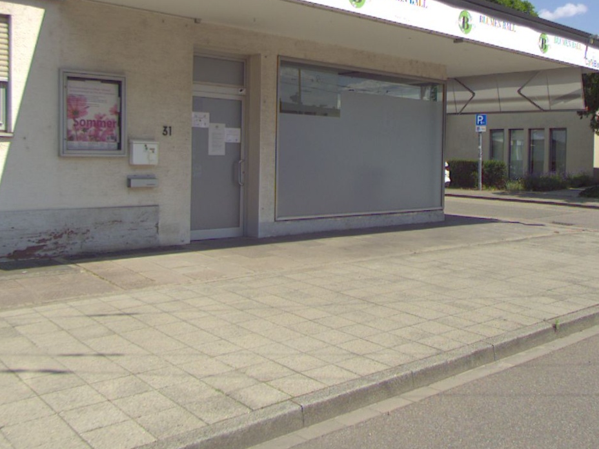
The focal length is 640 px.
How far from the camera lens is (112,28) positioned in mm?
7961

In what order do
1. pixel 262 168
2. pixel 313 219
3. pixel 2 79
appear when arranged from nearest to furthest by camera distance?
pixel 2 79 < pixel 262 168 < pixel 313 219

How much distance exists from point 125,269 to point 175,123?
244cm

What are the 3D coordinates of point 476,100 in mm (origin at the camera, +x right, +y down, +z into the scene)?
(4113, -2767, 14682)

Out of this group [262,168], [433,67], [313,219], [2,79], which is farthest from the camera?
[433,67]

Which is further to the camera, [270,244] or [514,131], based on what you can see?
[514,131]

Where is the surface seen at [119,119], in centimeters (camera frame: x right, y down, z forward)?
(-230, -130, 811)

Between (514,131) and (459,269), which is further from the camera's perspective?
(514,131)

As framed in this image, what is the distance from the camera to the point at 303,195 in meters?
10.4

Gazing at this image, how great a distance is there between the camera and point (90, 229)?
8.00m

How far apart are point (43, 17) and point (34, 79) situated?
2.36 feet

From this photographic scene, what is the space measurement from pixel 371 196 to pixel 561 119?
66.6 feet

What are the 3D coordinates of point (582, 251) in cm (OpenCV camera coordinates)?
(417, 38, 950)

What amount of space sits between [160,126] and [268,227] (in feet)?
7.68

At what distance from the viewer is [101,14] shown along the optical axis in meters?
7.84

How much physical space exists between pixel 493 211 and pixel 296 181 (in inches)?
304

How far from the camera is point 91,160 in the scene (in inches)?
314

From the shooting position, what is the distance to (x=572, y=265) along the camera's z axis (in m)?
8.37

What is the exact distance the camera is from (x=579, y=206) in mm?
17642

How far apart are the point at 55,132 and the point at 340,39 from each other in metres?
4.92

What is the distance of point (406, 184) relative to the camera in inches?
474

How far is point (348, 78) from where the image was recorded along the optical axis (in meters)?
14.2

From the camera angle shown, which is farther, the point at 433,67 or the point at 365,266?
the point at 433,67
